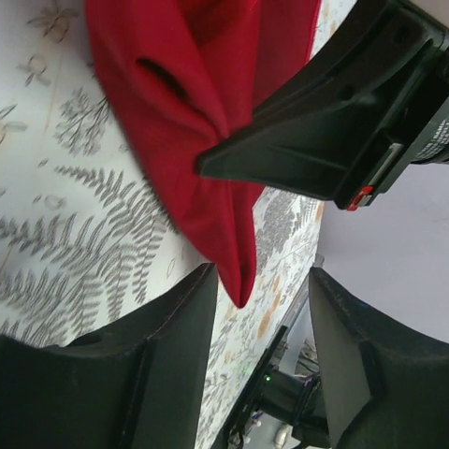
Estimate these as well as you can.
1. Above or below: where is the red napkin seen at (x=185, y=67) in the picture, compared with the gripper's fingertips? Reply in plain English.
In the picture, the red napkin seen at (x=185, y=67) is above the gripper's fingertips.
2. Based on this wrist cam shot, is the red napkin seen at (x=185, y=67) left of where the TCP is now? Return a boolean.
true
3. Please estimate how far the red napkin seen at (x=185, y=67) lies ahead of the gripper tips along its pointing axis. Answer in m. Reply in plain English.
The approach-axis offset between the TCP and the red napkin seen at (x=185, y=67) is 0.052m.
